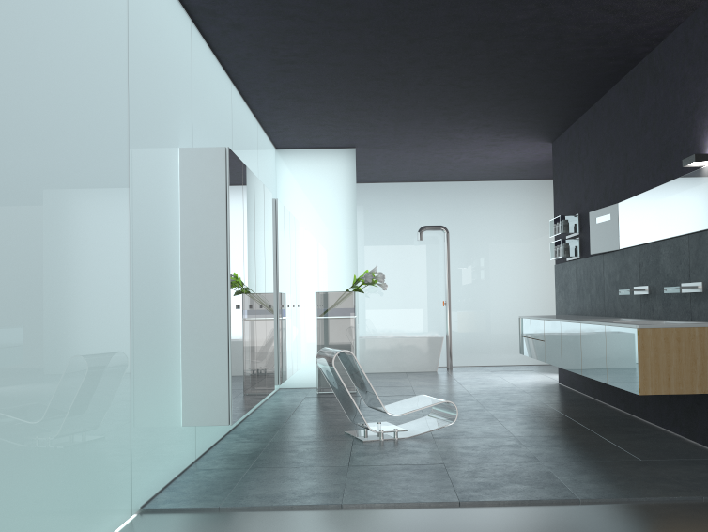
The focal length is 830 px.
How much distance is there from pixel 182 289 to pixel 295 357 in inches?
203

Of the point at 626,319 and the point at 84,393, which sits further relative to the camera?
the point at 626,319

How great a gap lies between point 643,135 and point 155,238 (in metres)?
5.30

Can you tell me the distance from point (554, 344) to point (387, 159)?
5.69 metres

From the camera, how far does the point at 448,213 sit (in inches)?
667

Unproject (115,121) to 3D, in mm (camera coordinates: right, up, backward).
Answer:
(-1442, 874, -5108)

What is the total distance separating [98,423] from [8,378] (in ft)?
3.84

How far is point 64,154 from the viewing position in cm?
425

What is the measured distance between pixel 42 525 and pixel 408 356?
39.5ft

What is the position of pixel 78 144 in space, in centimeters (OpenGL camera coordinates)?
(-145, 64, -445)

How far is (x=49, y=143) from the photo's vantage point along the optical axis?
4.06 metres

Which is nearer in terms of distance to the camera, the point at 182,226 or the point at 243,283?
the point at 182,226

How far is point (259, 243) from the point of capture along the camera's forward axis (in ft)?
27.4

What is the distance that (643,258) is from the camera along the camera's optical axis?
862 cm

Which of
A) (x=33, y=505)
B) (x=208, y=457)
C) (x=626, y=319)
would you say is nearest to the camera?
(x=33, y=505)

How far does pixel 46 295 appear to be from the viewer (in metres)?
3.99

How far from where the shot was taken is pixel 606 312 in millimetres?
10093

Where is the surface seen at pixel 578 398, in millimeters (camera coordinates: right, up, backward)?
(2981, -1749, -10927)

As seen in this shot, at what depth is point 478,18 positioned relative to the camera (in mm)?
7311

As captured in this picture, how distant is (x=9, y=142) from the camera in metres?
3.63

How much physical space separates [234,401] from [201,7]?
327 cm

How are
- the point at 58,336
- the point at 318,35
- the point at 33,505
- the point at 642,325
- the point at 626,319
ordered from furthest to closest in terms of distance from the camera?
the point at 626,319 > the point at 318,35 > the point at 642,325 > the point at 58,336 > the point at 33,505

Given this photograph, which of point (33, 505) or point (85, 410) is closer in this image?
point (33, 505)
